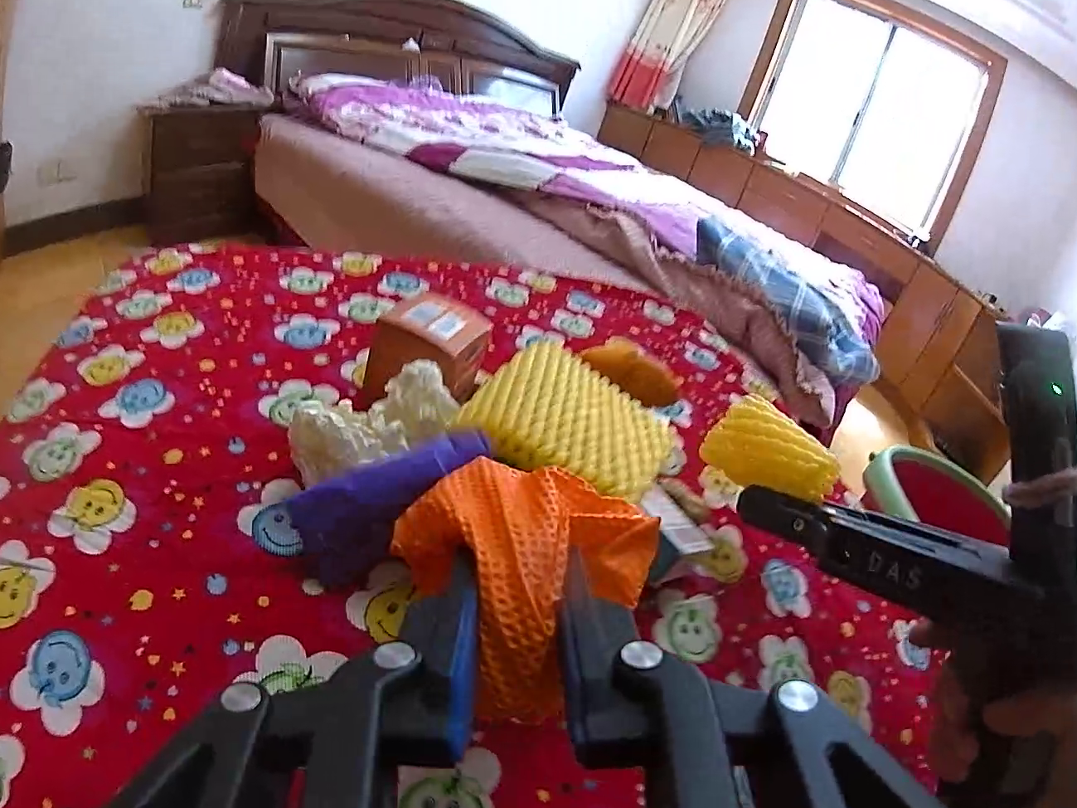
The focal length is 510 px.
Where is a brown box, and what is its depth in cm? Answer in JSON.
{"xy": [427, 327], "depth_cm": 22.8}
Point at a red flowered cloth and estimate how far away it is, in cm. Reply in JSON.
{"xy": [114, 570], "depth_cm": 13.8}
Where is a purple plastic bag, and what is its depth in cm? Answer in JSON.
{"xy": [344, 518], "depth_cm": 15.2}
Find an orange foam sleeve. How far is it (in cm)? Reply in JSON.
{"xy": [519, 522], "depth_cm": 11.5}
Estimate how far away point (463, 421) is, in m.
0.186
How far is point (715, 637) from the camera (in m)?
0.200
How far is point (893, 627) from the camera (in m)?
0.228
